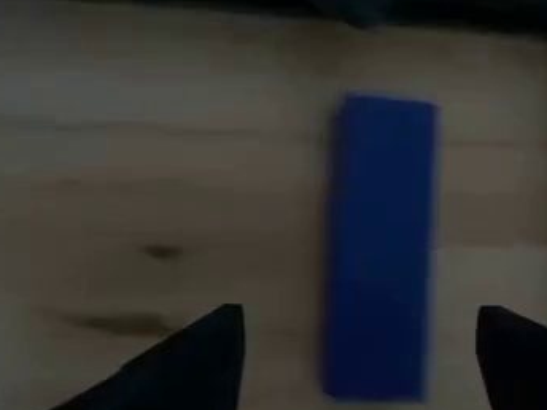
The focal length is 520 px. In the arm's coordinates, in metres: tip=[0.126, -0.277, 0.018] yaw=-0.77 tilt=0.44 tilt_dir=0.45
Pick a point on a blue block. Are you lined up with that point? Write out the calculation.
Blue block: at (385, 132)
Going straight down, the gripper lands at: (348, 315)
Error right in the image ≈ 0.009 m
Error up in the image ≈ 0.045 m
Image right, in the arm's axes = (cos(yaw), sin(yaw)) = (cos(-0.77), sin(-0.77)) = (0.718, -0.696)
Image up, in the arm's axes = (-sin(yaw), cos(yaw)) = (0.696, 0.718)
Move = error right * image right + error up * image up = 0.009 * (0.718, -0.696) + 0.045 * (0.696, 0.718) = (0.038, 0.026) m
Goal = tip + move = (0.126, -0.277) + (0.038, 0.026) = (0.164, -0.251) m
Length of the move = sqrt(0.038^2 + 0.026^2) = 0.046 m
Lined up (within 0.02 m)? 0.046 >= 0.02, so no
